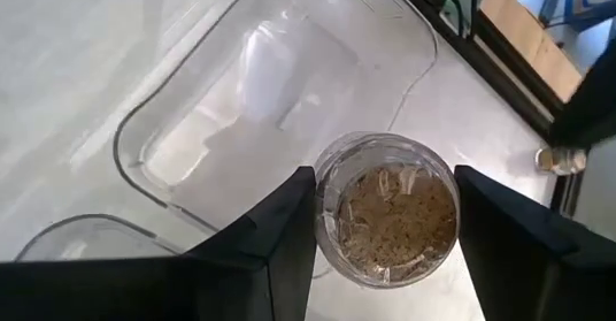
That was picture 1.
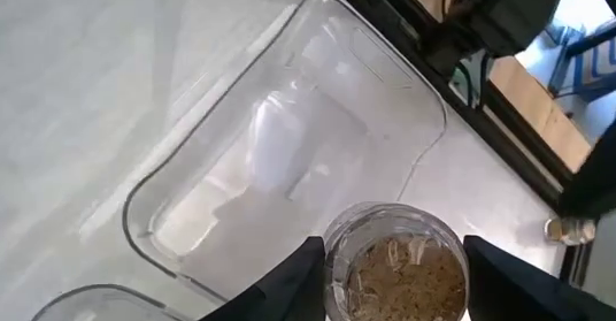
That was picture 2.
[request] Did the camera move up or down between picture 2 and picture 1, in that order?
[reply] Down.
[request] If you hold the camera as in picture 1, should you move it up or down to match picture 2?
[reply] Up.
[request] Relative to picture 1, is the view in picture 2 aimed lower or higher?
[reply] Higher.
